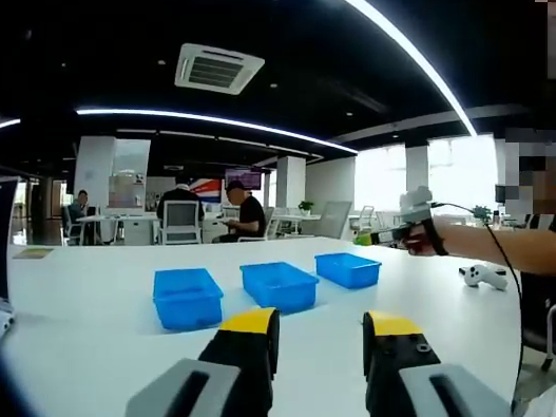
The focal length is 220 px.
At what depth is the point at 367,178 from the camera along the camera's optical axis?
4.629 meters

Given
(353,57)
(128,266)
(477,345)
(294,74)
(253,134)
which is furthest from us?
(253,134)

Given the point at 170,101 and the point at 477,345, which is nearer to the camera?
the point at 477,345

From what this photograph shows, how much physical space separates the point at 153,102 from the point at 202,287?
3591 millimetres

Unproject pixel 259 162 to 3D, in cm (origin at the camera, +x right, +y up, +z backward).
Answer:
(-50.0, 117.3, -560.3)

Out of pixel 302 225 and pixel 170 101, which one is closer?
pixel 170 101

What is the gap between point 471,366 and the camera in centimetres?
14.7

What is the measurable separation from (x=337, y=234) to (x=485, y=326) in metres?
1.462

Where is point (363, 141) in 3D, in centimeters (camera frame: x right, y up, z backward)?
(182.6, 146.3, -445.1)

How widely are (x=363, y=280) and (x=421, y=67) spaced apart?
7.988 ft

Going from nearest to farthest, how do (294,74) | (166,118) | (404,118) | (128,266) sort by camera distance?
(128,266)
(294,74)
(404,118)
(166,118)

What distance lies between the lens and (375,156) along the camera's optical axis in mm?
4521

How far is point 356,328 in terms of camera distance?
1.049 ft

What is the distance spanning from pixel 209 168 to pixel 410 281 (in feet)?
17.594

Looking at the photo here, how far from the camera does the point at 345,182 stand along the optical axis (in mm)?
4908

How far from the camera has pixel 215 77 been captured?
2250 millimetres

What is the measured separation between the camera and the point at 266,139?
15.959 feet

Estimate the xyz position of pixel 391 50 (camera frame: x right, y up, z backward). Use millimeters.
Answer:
(1167, 1769, -1757)

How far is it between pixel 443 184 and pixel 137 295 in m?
4.583

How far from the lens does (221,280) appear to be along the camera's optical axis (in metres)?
0.580

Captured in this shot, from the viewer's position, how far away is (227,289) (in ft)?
1.673

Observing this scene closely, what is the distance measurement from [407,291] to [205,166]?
5437mm

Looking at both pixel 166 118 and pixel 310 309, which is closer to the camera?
pixel 310 309
